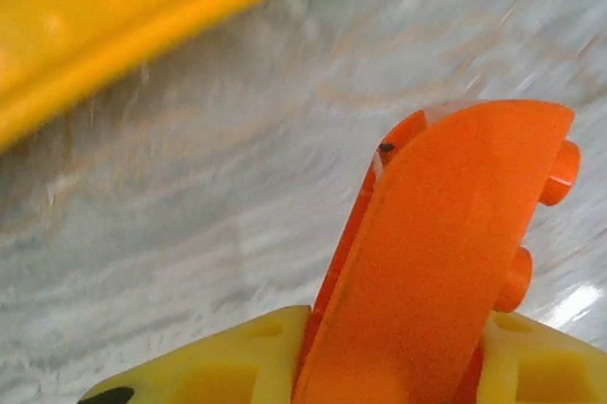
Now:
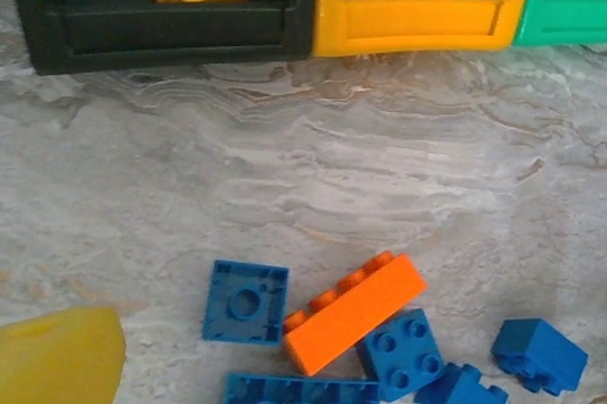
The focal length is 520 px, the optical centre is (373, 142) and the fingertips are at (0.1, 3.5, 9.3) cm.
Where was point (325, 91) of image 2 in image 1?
out of view
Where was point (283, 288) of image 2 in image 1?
out of view
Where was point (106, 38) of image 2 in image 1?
out of view
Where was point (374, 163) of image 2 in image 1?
[141, 315]
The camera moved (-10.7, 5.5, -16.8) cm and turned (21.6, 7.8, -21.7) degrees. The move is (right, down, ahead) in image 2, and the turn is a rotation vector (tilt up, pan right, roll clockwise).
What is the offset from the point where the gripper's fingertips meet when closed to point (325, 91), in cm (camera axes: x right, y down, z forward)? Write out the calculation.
In image 1: out of view, so can't triangulate
Depth by eye ≈ 28.5 cm
Right of the camera = (x - centre x) · depth / focal length = (325 - 373) · 28.5 / 520 = -2.6 cm
Down from the camera = (y - centre y) · depth / focal length = (91 - 142) · 28.5 / 520 = -2.8 cm
From the fingertips = (right, down, depth) - fingertips = (-2.6, -2.8, 28.5) - (0.1, 3.5, 9.3) = (-2.7, -6.3, 19.2) cm
Between the fingers? no
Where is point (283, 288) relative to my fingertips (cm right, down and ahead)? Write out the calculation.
In image 1: out of view, so can't triangulate
Depth by eye ≈ 22.1 cm
Right of the camera = (x - centre x) · depth / focal length = (283 - 373) · 22.1 / 520 = -3.8 cm
Down from the camera = (y - centre y) · depth / focal length = (288 - 142) · 22.1 / 520 = 6.2 cm
From the fingertips = (right, down, depth) - fingertips = (-3.8, 6.2, 22.1) - (0.1, 3.5, 9.3) = (-3.9, 2.7, 12.8) cm
Between the fingers? no
